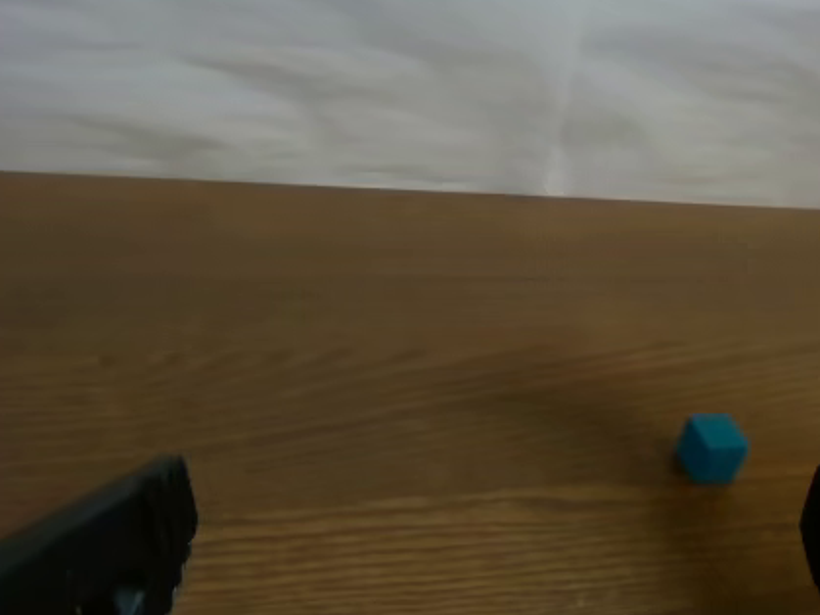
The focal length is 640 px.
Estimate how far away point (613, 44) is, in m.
0.623
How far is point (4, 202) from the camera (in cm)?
50.5
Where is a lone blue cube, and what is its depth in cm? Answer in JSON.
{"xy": [711, 449], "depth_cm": 34.5}
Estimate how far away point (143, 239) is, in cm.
48.9
